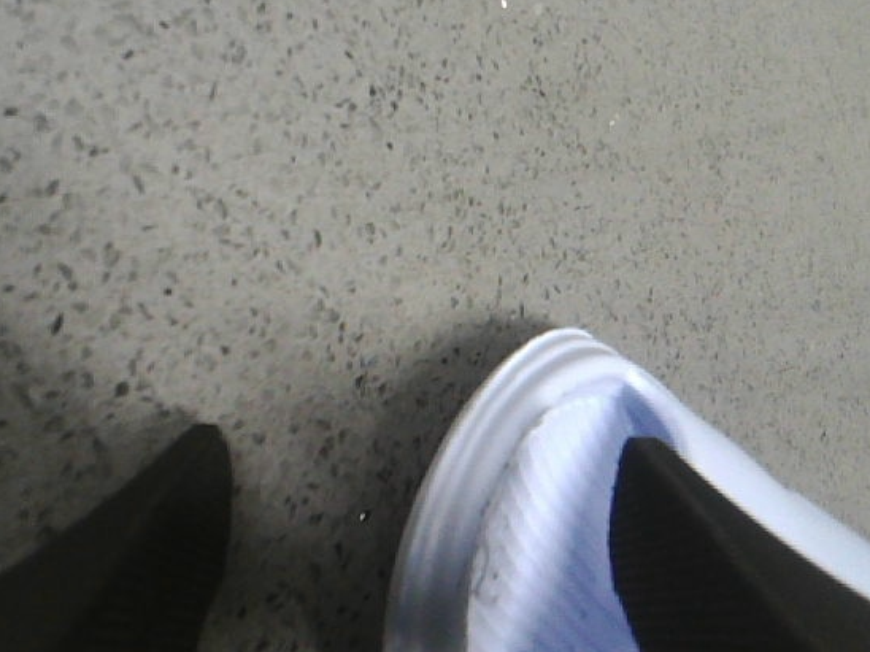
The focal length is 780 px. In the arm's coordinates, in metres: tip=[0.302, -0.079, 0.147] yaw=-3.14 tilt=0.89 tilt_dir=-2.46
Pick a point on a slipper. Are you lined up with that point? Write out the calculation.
Slipper: pixel (529, 505)
Where the gripper would land, going straight down: (291, 468)
Offset right in the image: about 0.040 m
Offset up in the image: about -0.007 m
Image right, in the arm's axes = (cos(yaw), sin(yaw)) = (cos(-3.14), sin(-3.14)) = (-1.000, -0.002)
Image up, in the arm's axes = (-sin(yaw), cos(yaw)) = (0.002, -1.000)
Move = offset right * image right + offset up * image up = 0.040 * (-1.000, -0.002) + (-0.007) * (0.002, -1.000) = (-0.040, 0.007) m
Goal = tip + move = (0.302, -0.079) + (-0.040, 0.007) = (0.262, -0.072) m
Length of the move = sqrt((-0.040)^2 + 0.007^2) = 0.041 m
Lined up (within 0.02 m)? 0.041 >= 0.02, so no
